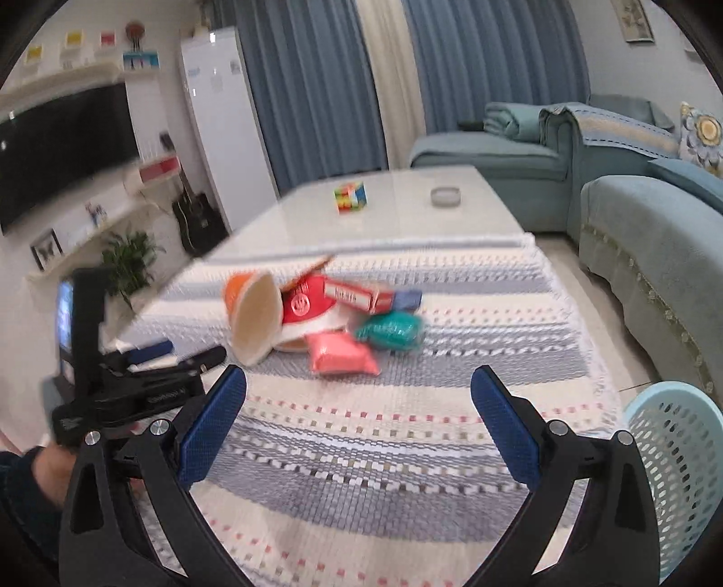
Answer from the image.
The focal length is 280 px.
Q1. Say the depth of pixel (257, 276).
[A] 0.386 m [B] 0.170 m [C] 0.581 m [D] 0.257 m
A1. [D]

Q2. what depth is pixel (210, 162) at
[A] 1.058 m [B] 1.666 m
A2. [B]

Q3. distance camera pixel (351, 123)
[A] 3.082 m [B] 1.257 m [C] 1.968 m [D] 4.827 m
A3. [C]

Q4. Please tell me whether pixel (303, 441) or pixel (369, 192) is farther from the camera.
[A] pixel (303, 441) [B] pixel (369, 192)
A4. [B]

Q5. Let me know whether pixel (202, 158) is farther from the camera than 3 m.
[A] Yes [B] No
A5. [B]

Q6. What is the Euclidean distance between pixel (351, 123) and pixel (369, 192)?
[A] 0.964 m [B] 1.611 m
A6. [B]

